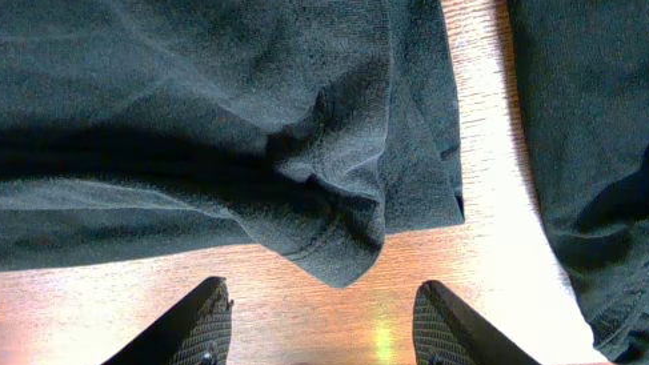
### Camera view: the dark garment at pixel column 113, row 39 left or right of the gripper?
I'd say left.

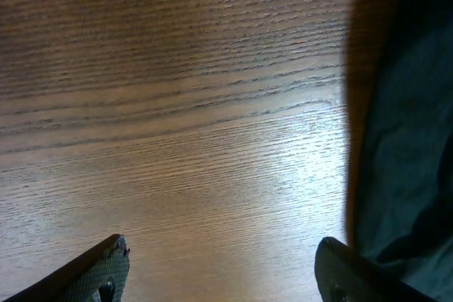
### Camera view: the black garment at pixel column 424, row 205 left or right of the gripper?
I'd say right.

